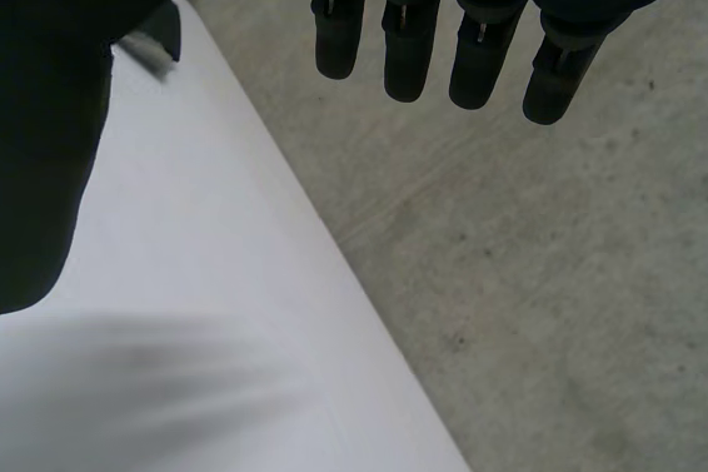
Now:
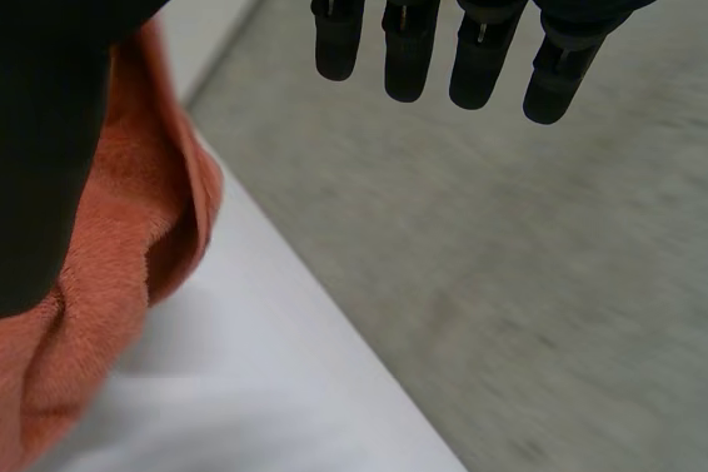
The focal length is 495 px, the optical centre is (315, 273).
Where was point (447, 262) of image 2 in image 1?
[416, 176]
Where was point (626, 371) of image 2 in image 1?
[547, 284]
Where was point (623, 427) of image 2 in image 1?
[535, 329]
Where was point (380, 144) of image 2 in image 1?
[376, 60]
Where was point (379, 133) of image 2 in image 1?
[376, 49]
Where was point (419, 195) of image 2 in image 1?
[403, 113]
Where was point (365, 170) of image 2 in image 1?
[357, 82]
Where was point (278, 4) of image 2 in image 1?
out of view
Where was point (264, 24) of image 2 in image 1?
out of view
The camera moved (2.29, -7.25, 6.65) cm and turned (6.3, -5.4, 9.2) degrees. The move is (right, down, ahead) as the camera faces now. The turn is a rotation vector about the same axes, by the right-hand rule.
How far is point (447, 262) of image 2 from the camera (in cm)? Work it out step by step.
Same point in image 1: (416, 176)
Lens distortion: small
Without the rotation = (416, 176) rotated by (-6.3, 5.4, -9.2) degrees = (451, 211)
Parallax in y = 211 - 262 = -51 px
Pixels from centre = 211 - 273 = -62 px
Depth = (focal length * move down - pixels from centre * move ahead) / parallax = (495 * (-7.25) - (-62) * 6.65) / (-51) = (-3588.75 - (-412.3)) / (-51) = -3176.45 / (-51) = 62.3 cm
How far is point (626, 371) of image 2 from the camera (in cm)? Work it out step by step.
Same point in image 1: (547, 284)
Lens distortion: small
Without the rotation = (547, 284) rotated by (-6.3, 5.4, -9.2) degrees = (611, 297)
Parallax in y = 297 - 371 = -74 px
Pixels from centre = 297 - 273 = 24 px
Depth = (focal length * move down - pixels from centre * move ahead) / parallax = (495 * (-7.25) - 24 * 6.65) / (-74) = (-3588.75 - 159.6) / (-74) = -3748.35 / (-74) = 50.7 cm
